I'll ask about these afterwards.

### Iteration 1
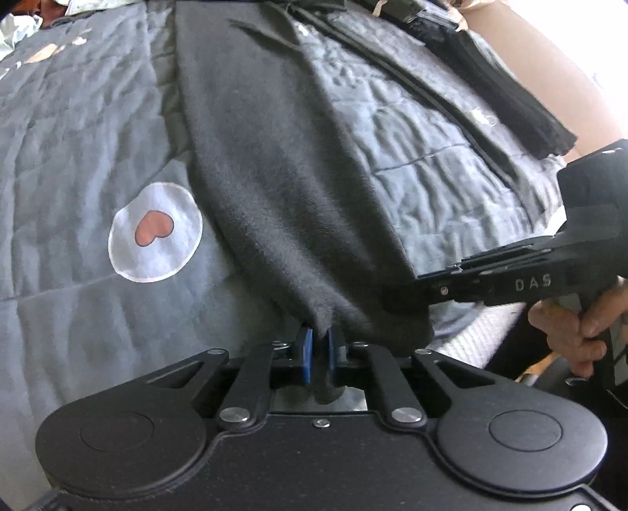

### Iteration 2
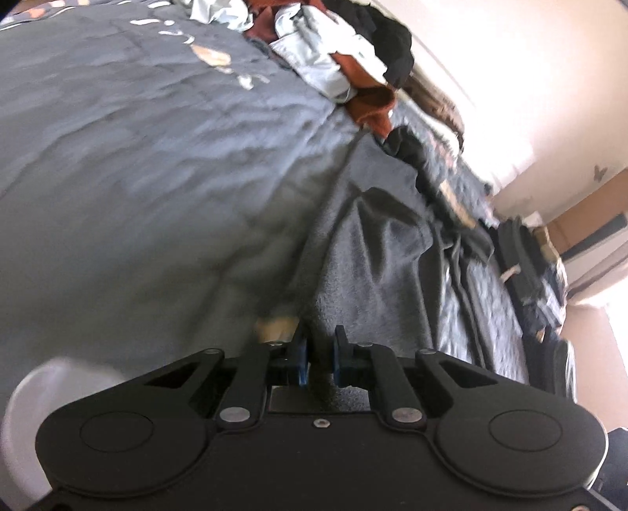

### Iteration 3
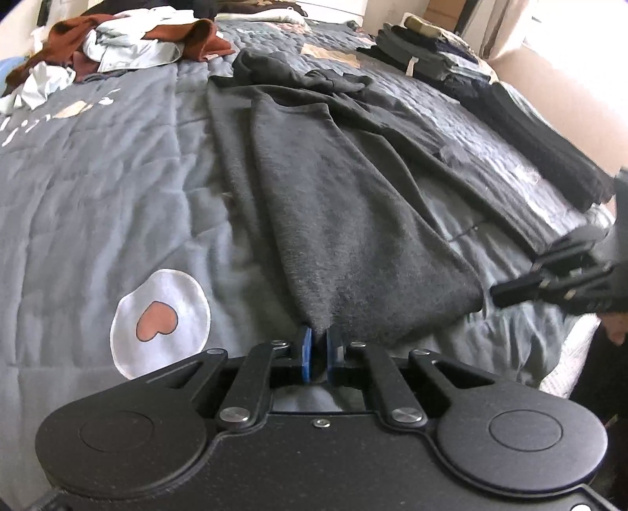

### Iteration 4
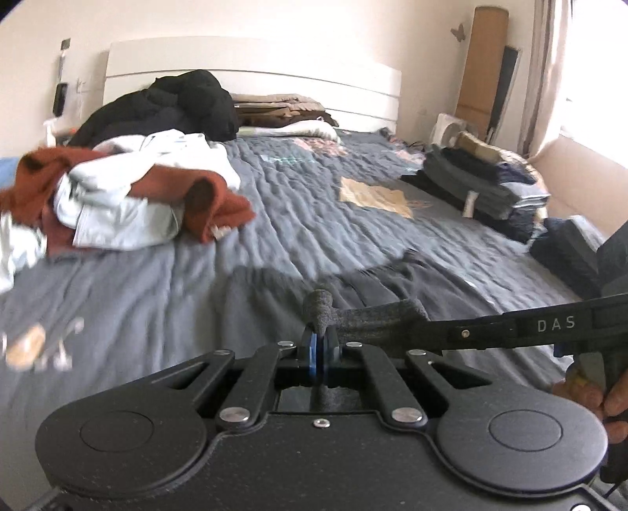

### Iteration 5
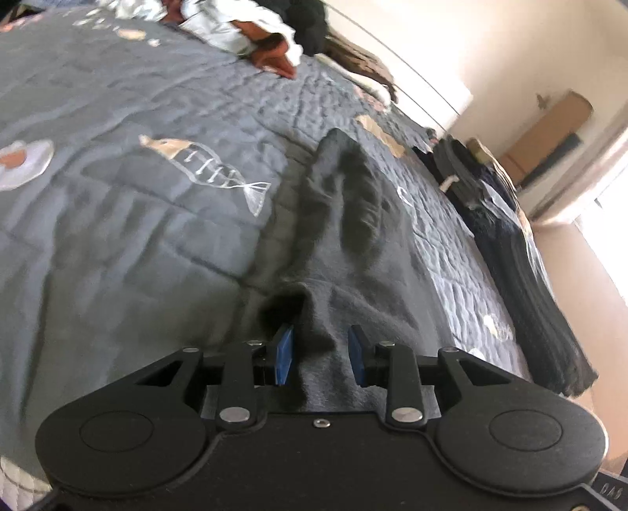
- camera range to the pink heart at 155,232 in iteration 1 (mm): 157
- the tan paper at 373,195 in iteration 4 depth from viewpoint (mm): 725
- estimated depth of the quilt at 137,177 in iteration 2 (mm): 150
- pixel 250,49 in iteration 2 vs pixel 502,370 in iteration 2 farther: pixel 502,370 in iteration 2
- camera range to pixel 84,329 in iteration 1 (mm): 117
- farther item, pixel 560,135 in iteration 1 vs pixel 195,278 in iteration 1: pixel 560,135 in iteration 1
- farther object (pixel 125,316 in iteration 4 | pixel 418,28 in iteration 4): pixel 418,28 in iteration 4
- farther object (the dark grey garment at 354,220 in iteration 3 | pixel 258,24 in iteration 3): pixel 258,24 in iteration 3
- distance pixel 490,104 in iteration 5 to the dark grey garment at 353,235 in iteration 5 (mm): 2028
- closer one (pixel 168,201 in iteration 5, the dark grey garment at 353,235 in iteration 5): pixel 168,201 in iteration 5
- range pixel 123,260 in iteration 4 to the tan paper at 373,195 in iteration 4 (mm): 584
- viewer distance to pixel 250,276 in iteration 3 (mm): 177
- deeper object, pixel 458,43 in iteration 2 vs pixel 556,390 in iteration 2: pixel 458,43 in iteration 2
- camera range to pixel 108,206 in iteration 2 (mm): 129
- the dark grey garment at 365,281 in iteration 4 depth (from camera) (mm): 345
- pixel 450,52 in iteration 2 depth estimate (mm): 1123
